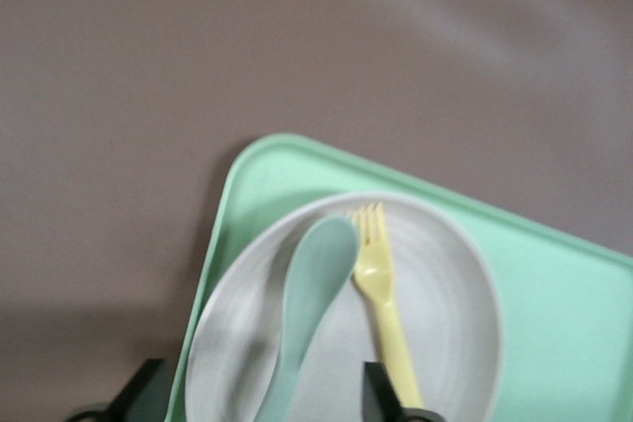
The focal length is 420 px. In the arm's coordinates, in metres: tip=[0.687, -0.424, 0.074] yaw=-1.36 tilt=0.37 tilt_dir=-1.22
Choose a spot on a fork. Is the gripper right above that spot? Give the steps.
Fork: at (385, 305)
Where the gripper would land: (228, 347)
Gap right in the image ≈ 0.093 m
Gap up in the image ≈ 0.015 m
Image right, in the arm's axes = (cos(yaw), sin(yaw)) = (cos(-1.36), sin(-1.36)) = (0.209, -0.978)
Image up, in the arm's axes = (-sin(yaw), cos(yaw)) = (0.978, 0.209)
Move = gap right × image right + gap up × image up = 0.093 × (0.209, -0.978) + 0.015 × (0.978, 0.209) = (0.034, -0.088) m
Goal = tip + move = (0.687, -0.424) + (0.034, -0.088) = (0.721, -0.512) m
Length of the move = √(0.034² + (-0.088)²) = 0.094 m
Lined up (within 0.02 m)? 0.094 ≥ 0.02, so no
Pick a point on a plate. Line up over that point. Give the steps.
Plate: at (449, 327)
Where the gripper would land: (228, 347)
Gap right in the image ≈ 0.146 m
Gap up in the image ≈ -0.006 m (measured parallel to the ground, though from here the point appears above the landing spot)
Image right, in the arm's axes = (cos(yaw), sin(yaw)) = (cos(-1.36), sin(-1.36)) = (0.209, -0.978)
Image up, in the arm's axes = (-sin(yaw), cos(yaw)) = (0.978, 0.209)
Move = gap right × image right + gap up × image up = 0.146 × (0.209, -0.978) + (-0.006) × (0.978, 0.209) = (0.025, -0.144) m
Goal = tip + move = (0.687, -0.424) + (0.025, -0.144) = (0.712, -0.568) m
Length of the move = √(0.025² + (-0.144)²) = 0.146 m
Lined up already (within 0.02 m)? 0.146 ≥ 0.02, so no
